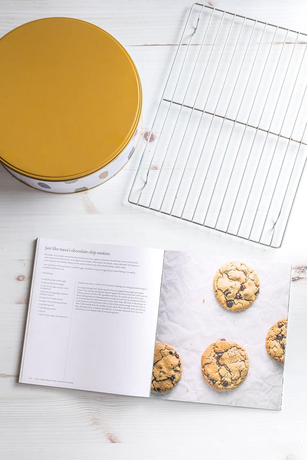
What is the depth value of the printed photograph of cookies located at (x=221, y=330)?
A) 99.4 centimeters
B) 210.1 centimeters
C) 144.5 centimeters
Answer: A
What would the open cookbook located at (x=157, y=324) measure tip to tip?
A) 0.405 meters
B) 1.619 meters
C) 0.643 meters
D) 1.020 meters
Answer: A
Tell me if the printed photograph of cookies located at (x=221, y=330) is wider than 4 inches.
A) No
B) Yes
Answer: B
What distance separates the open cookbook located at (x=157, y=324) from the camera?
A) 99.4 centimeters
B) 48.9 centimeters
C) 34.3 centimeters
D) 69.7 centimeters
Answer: A
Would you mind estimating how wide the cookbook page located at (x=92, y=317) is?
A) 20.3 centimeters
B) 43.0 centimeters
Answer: A
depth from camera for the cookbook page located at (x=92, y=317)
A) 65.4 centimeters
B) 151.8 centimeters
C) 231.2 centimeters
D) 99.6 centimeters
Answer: D
